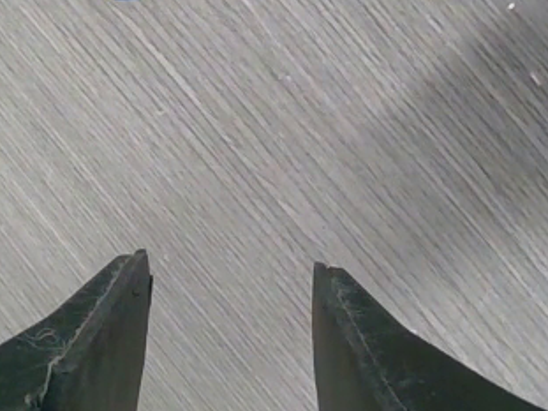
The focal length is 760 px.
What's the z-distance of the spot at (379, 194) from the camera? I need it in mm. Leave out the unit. 248
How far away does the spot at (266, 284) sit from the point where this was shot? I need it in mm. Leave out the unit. 271
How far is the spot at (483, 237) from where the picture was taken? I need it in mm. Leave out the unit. 240
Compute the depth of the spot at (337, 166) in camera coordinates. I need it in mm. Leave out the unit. 250
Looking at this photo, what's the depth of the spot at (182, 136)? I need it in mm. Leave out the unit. 267
